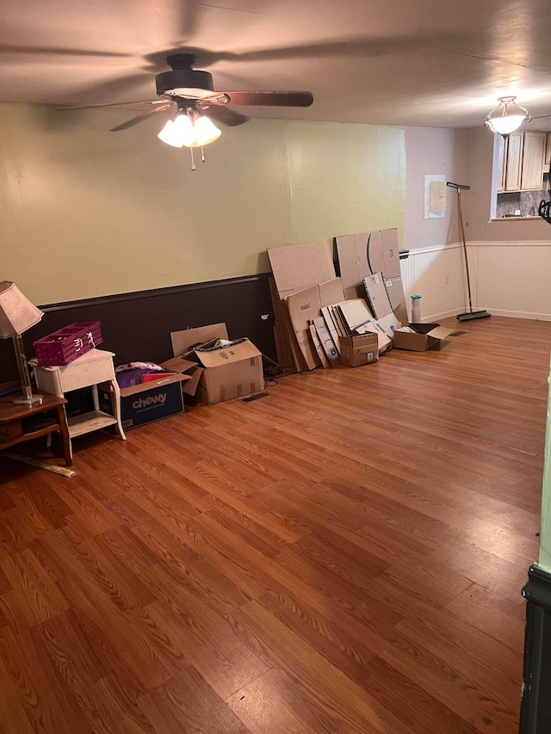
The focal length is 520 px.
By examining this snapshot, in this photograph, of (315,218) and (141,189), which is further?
(315,218)

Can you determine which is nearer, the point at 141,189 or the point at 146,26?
the point at 146,26

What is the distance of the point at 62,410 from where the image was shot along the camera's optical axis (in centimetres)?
322

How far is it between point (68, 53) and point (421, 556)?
279 centimetres

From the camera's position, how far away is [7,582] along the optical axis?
2.25 m

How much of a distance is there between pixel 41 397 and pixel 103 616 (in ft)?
5.33

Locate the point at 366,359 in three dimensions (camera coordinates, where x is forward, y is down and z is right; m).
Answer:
(5.04, -0.07, 0.88)

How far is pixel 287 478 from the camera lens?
2980 millimetres

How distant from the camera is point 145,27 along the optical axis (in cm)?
214

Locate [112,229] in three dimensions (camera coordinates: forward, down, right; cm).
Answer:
(400, -106, -125)

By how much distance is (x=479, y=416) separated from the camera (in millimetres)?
3678

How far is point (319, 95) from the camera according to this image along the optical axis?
12.5 ft

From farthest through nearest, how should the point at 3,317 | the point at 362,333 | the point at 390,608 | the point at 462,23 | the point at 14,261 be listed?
the point at 362,333 → the point at 14,261 → the point at 3,317 → the point at 462,23 → the point at 390,608

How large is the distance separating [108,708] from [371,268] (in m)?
4.89

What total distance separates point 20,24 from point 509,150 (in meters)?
6.44

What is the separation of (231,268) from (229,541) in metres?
2.88

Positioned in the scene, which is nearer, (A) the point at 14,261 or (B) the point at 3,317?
(B) the point at 3,317

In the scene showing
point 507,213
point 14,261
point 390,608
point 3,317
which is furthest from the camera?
point 507,213

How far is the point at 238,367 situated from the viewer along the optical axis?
14.3ft

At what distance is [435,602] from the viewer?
6.47 ft

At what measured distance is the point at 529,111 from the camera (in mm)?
5387

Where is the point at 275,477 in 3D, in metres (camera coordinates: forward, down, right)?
(3.01, 0.64, 0.00)

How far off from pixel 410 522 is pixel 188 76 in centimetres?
246
